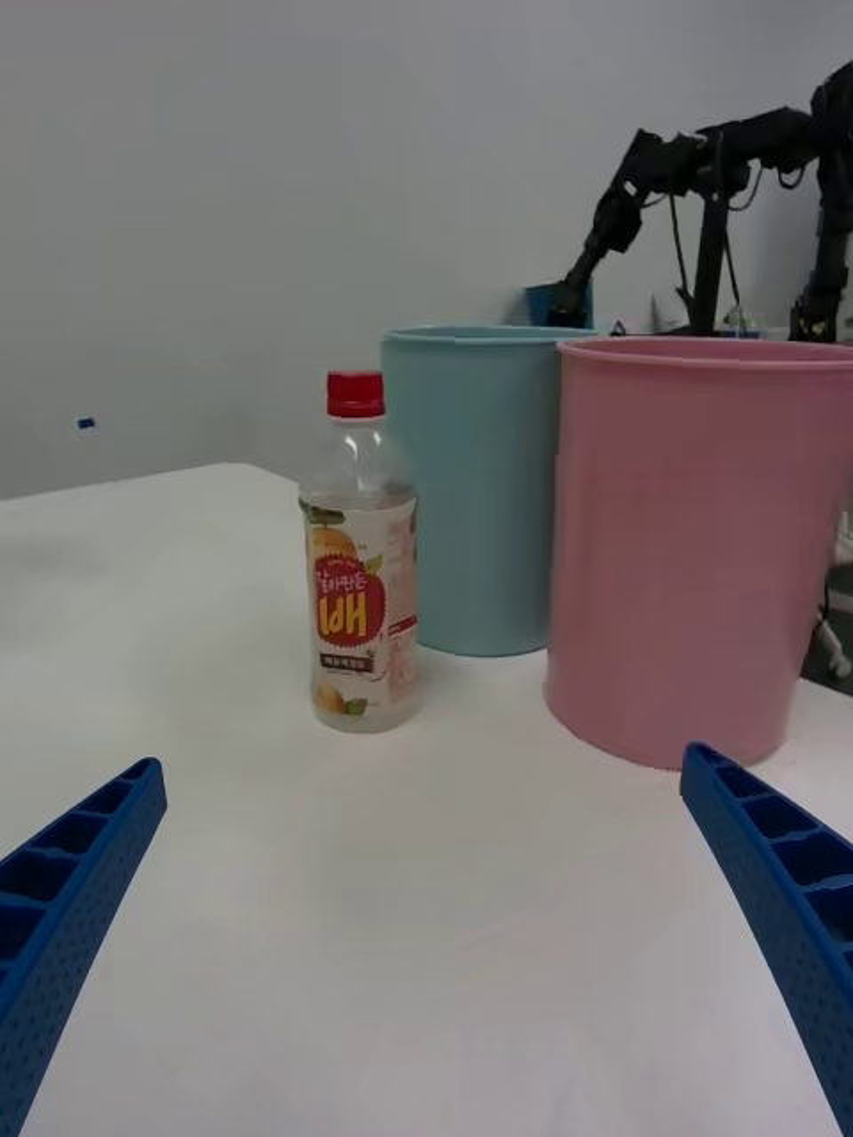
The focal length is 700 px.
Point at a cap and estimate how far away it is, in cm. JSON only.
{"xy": [342, 393], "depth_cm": 36.7}
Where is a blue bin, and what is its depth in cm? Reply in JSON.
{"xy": [478, 432], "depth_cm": 44.6}
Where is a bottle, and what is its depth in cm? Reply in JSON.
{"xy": [359, 510], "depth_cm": 37.0}
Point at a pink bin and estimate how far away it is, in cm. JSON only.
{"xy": [693, 535], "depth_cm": 33.8}
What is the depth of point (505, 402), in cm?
43.8
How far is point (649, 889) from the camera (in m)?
0.31
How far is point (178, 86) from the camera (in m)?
1.33
